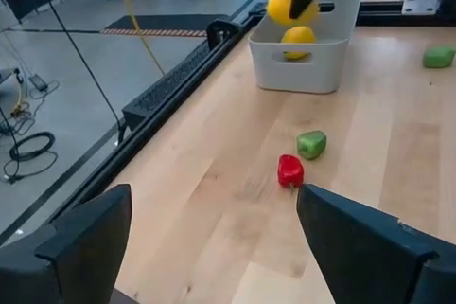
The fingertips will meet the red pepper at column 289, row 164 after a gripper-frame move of 10.2 cm to the right, 7.5 cm down and 21.7 cm forward.
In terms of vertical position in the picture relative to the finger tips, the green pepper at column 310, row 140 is further up.
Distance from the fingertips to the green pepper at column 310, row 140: 28.4 cm.
